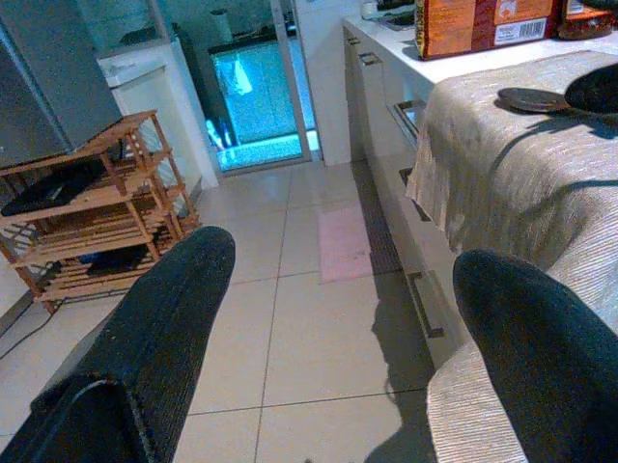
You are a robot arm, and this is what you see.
- Compute the norm of the vector from the spoon at x=537, y=95 to the spot at pixel x=360, y=330. (Unit: inches) A rough figure will do.
- about 35 in
- Compute the norm of the vector from the spot at pixel x=206, y=314 to the spot at pixel x=225, y=236. (Unit: inches) A rough figure will do.
- about 1 in
- Compute the norm of the vector from the spot at pixel x=114, y=178 to the spot at pixel x=565, y=297. (Unit: inches) A rough figure will do.
- about 52 in
- Compute the norm of the vector from the spot at pixel x=440, y=109 to the spot at pixel x=528, y=292. (Unit: inches) A rough figure will do.
- about 16 in
- Depth to the spoon at x=537, y=95, please. (Unit: inches) A rough figure will do.
- about 13 in
- The spot at pixel x=225, y=236 is how far from the camera (inches)? A rough figure will do.
- about 4 in
- What's farther from the viewpoint: the spot at pixel x=440, y=109 or the spot at pixel x=360, y=330?
- the spot at pixel x=360, y=330
- Is the spot at pixel x=114, y=178 nearer the camera than the spot at pixel x=206, y=314, or is it the reverse?
- the spot at pixel x=206, y=314
